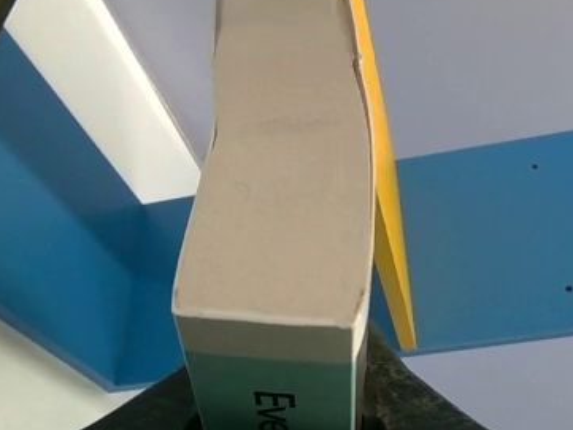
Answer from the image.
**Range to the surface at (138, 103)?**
Somewhere near 745 millimeters.

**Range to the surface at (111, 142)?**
Somewhere near 656 millimeters.

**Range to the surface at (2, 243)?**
Somewhere near 438 millimeters.

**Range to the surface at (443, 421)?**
Somewhere near 81 millimeters.

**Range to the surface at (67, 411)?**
Somewhere near 493 millimeters.

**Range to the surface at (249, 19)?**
Somewhere near 103 millimeters.

